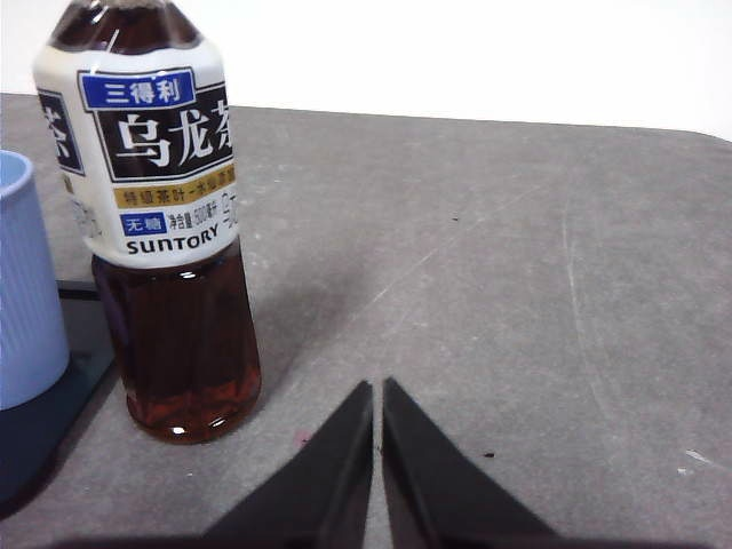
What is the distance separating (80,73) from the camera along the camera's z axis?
0.15m

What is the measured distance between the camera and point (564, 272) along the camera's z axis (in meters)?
0.39

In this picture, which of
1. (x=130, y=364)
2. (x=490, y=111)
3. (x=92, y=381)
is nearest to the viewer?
(x=130, y=364)

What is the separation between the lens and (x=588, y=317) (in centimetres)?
34.3

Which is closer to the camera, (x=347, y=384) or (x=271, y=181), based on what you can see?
(x=347, y=384)

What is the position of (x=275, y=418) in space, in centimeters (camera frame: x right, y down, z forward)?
(-5.1, 7.4, 26.3)

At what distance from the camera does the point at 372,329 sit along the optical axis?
1.062 ft

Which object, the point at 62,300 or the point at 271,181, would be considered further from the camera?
the point at 271,181

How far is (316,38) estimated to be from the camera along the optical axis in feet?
2.10

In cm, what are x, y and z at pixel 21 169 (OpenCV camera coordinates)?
(-16.8, -4.9, 24.5)

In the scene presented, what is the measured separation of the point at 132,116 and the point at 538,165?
19.07 inches

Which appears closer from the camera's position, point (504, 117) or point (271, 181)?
point (271, 181)

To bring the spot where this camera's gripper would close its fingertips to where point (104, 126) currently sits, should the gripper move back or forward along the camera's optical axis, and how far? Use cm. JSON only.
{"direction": "forward", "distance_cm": 3.8}

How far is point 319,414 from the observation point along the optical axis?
266 millimetres

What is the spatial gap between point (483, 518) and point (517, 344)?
0.26 m

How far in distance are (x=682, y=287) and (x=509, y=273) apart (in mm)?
125

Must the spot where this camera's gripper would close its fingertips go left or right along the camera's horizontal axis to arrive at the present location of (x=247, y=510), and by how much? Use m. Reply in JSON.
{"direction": "left", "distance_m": 0.019}

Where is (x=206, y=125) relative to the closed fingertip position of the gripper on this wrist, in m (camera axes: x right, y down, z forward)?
(-0.058, -0.080, 0.052)

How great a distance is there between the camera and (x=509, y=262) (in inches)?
15.60

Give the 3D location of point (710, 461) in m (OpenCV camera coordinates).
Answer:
(0.164, 0.092, 0.252)

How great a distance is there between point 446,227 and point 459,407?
0.20 meters

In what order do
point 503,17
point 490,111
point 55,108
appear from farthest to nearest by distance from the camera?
point 490,111 → point 503,17 → point 55,108

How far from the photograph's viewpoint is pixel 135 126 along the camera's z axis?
162 millimetres

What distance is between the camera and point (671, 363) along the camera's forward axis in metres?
0.31

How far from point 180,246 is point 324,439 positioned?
0.12 meters

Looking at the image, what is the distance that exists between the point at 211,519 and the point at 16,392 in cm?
12.0

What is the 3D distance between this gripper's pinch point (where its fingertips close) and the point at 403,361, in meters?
0.18
